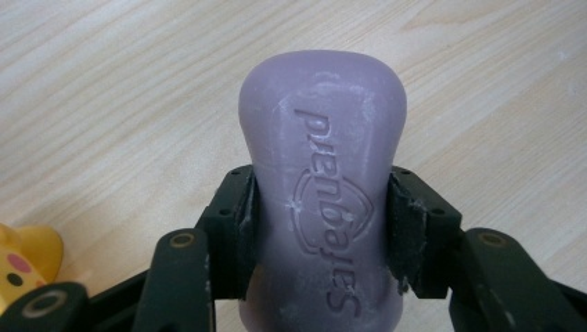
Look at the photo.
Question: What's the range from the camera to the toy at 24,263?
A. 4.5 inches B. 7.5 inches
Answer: A.

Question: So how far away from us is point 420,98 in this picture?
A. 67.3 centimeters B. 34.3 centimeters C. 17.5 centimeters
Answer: C.

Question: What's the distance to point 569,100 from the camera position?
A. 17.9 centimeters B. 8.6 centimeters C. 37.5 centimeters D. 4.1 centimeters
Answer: A.

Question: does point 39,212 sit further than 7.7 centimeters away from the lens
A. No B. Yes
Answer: B.

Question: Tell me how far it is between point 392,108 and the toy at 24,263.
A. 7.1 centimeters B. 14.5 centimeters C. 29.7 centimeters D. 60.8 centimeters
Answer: B.

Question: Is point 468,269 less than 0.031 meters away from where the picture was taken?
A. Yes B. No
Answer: B.

